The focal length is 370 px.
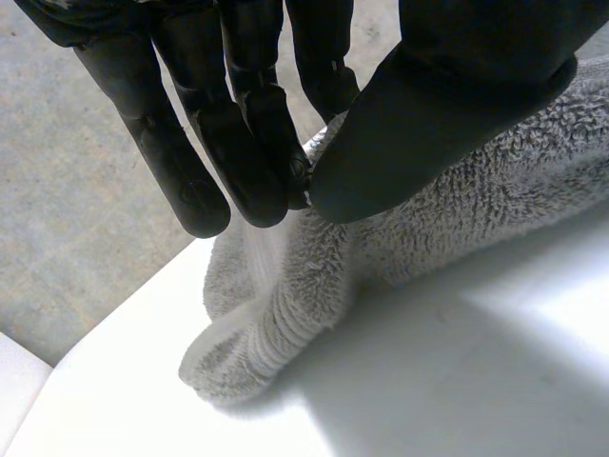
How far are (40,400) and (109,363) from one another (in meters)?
0.169

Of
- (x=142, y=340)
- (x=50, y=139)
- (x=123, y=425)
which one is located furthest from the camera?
(x=50, y=139)

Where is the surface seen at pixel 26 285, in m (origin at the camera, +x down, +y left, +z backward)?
(0.083, 0.431, -0.571)

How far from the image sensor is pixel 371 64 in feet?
2.215

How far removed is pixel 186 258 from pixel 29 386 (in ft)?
0.918

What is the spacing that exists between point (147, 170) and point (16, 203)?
188 millimetres

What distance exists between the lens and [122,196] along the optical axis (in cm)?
58.9

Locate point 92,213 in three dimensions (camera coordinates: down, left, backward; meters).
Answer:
(-0.028, 0.333, -0.581)

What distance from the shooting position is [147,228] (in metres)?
0.611

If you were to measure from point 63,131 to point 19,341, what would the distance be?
332 millimetres

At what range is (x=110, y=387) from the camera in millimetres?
360

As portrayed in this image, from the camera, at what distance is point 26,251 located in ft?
1.844

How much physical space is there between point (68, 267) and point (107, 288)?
6.7 centimetres

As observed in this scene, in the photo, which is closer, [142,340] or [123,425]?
[123,425]

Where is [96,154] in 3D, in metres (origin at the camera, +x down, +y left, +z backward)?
(-0.117, 0.319, -0.566)

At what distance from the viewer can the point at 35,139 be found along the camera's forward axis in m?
0.538

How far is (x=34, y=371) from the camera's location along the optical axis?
1.815 ft

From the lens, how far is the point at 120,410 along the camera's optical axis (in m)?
0.305

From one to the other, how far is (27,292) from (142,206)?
0.714 feet

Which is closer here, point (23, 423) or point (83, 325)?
point (23, 423)

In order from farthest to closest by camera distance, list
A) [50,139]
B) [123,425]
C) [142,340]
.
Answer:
[50,139] > [142,340] > [123,425]

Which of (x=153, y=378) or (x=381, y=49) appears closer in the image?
(x=153, y=378)

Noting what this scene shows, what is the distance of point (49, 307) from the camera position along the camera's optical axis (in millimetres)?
587
